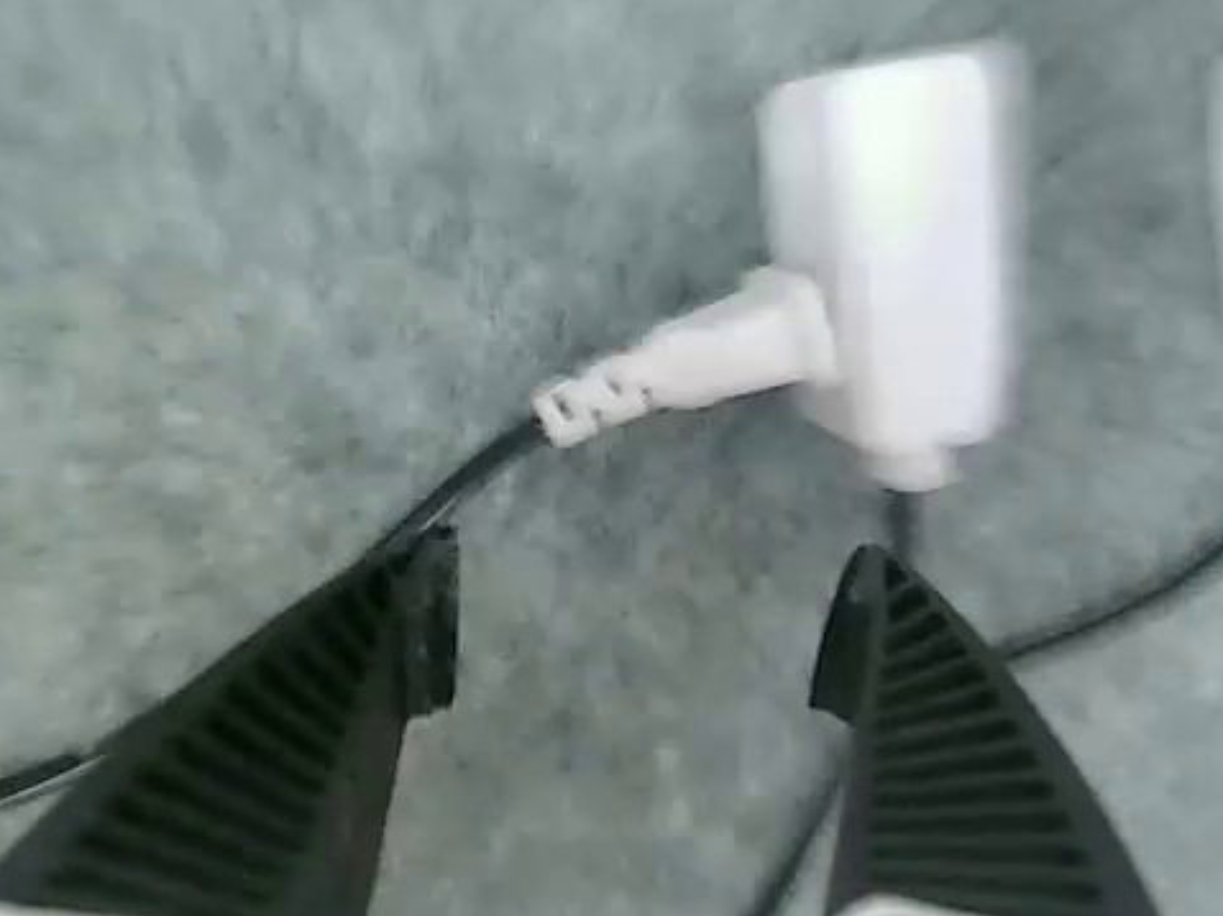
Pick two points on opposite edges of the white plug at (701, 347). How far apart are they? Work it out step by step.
Real span ≈ 4.1 cm
Edge pixels: (539, 386), (827, 318)
Span in the image = √((827 - 539)² + (386 - 318)²) = 296 px
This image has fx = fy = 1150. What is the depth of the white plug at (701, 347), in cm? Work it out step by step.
Distance = focal length × real span / span in the image = 1150 × 4.1 / 296 = 15.9 cm
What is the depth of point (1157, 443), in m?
0.191
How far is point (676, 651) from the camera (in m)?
0.179
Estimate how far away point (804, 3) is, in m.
0.156
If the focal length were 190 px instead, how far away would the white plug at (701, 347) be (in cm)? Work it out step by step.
Distance = focal length × real span / span in the image = 190 × 4.1 / 296 = 2.6 cm
